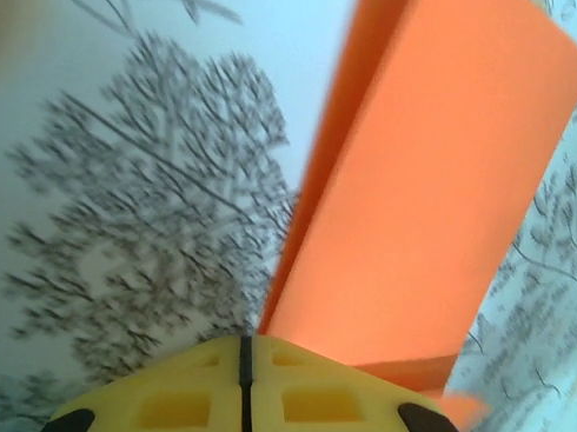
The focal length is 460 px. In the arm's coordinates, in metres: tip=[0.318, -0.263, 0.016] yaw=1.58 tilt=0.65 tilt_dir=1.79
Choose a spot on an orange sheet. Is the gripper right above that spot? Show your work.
Orange sheet: at (470, 99)
Going straight down, the gripper lands at: (241, 351)
Gap right in the picture ≈ 0.071 m
Gap up in the picture ≈ 0.045 m
Picture right, in the arm's axes = (cos(yaw), sin(yaw)) = (cos(1.58), sin(1.58)) = (-0.009, 1.000)
Picture up, in the arm's axes = (-sin(yaw), cos(yaw)) = (-1.000, -0.009)
Move = gap right × picture right + gap up × picture up = 0.071 × (-0.009, 1.000) + 0.045 × (-1.000, -0.009) = (-0.046, 0.071) m
Goal = tip + move = (0.318, -0.263) + (-0.046, 0.071) = (0.272, -0.192) m
Length of the move = √((-0.046)² + 0.071²) = 0.085 m
Lined up (within 0.02 m)? 0.085 ≥ 0.02, so no
